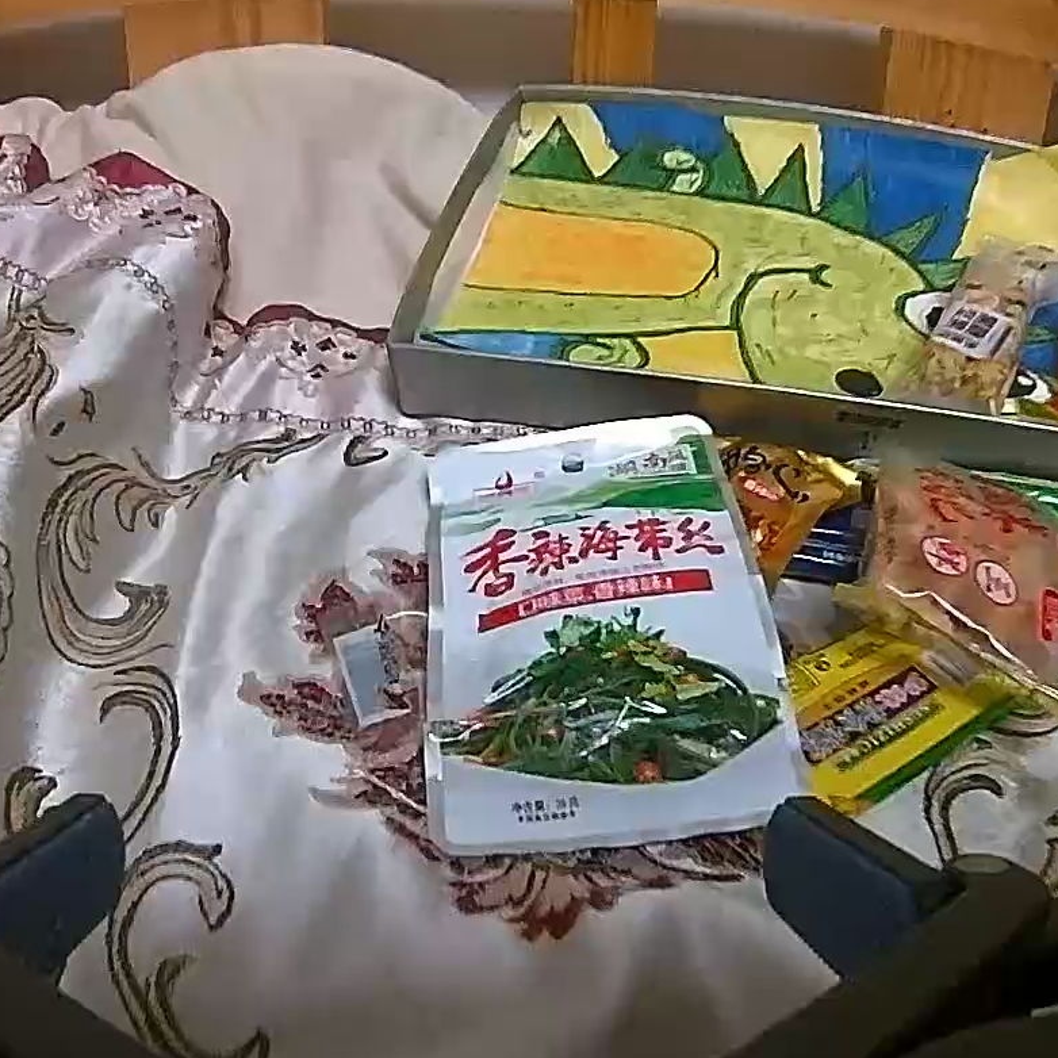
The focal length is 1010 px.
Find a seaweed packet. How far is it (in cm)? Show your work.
Location: (608, 694)
Edges: (427, 661), (770, 613)
Apparent size = √((770 - 427)² + (661 - 613)²) = 346 px
Physical size ≈ 9.5 cm
Distance from the camera = focal length · physical size / apparent size = 1010 · 9.5 / 346 = 27.7 cm
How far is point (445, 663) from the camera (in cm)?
27.5
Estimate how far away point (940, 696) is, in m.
0.253
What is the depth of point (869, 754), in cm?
24.2
